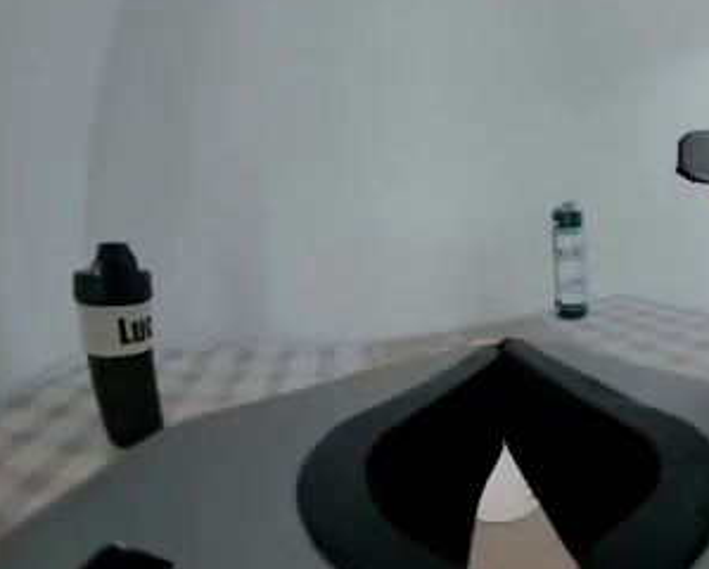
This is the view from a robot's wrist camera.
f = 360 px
At what distance from the camera does the spot at (299, 363) appear? 66.9cm
Find the difference in distance from the camera, the spot at (506, 269) versus the spot at (264, 378). 14.2cm
Estimate the camera's range to the spot at (224, 24). 66.0cm
More than 40cm between the camera and the spot at (380, 150)? True or false? true
How far apart, point to point, are the spot at (224, 24) and the spot at (264, 378)? 67.7cm
